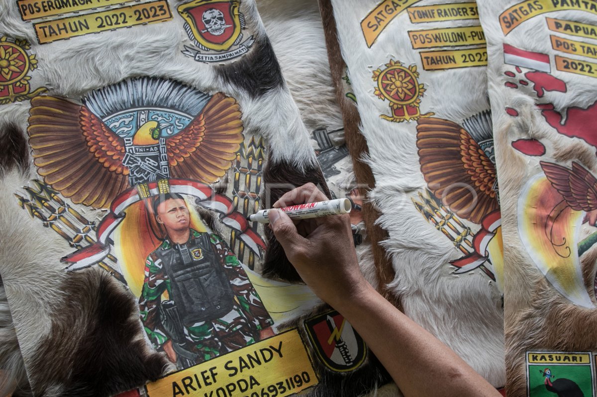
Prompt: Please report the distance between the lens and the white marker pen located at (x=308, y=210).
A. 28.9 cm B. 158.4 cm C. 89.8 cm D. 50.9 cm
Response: C. 89.8 cm

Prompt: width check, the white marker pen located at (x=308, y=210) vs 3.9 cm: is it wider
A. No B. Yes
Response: A. No

